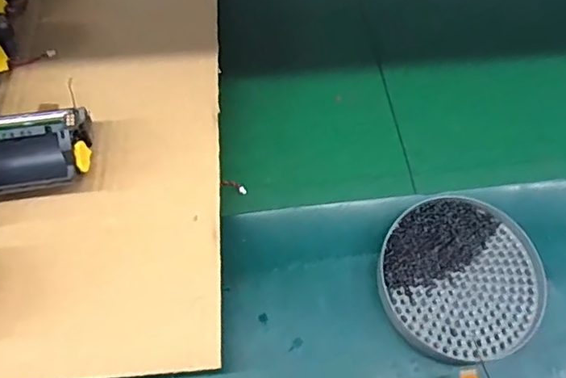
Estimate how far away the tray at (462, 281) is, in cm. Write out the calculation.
Endpoints: (378, 282), (547, 282)
Actual size ≈ 12.1 cm
Apparent size = 547 - 378 = 169 px
Focal length ≈ 540 px
Depth = focal length * actual size / apparent size = 540 * 12.1 / 169 = 38.7 cm
